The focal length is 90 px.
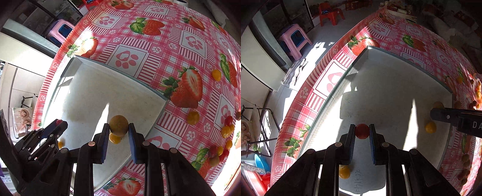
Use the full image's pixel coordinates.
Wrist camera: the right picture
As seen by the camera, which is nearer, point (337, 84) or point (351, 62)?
point (337, 84)

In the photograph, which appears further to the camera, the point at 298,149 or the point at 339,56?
the point at 339,56

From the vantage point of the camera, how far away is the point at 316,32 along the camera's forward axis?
3.899 ft

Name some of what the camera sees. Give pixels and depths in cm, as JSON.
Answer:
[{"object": "small red fruit", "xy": [362, 131], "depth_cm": 12.2}]

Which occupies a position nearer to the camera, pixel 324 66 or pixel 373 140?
pixel 373 140

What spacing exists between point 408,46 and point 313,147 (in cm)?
33.3

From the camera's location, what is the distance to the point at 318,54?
958mm

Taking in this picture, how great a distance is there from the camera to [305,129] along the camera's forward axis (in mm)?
132

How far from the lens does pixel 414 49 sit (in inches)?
8.27

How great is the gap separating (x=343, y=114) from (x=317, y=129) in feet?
0.166

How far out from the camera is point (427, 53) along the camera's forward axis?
8.21 inches

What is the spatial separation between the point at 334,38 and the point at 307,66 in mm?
581

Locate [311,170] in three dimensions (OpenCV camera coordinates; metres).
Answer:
(-0.038, 0.050, 0.047)

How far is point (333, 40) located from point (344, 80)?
4.259 ft

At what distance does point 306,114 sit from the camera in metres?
0.133

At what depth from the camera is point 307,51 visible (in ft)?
3.281

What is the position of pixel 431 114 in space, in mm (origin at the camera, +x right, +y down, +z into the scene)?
(115, 19, 124)

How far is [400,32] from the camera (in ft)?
0.798
